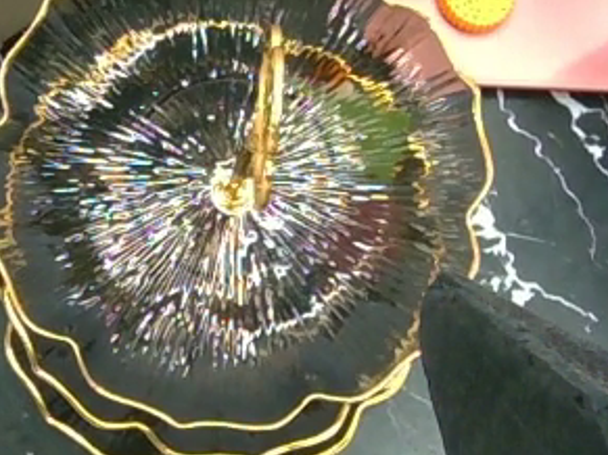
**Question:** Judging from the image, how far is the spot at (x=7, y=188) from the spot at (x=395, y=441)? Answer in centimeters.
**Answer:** 32.9 cm

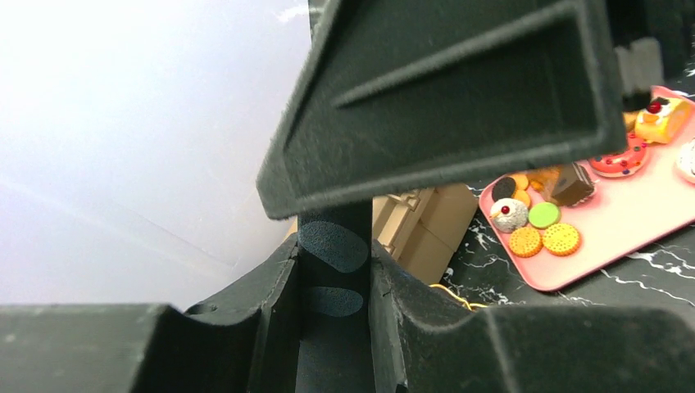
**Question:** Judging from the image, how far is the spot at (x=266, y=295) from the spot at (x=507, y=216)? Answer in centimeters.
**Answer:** 54.1 cm

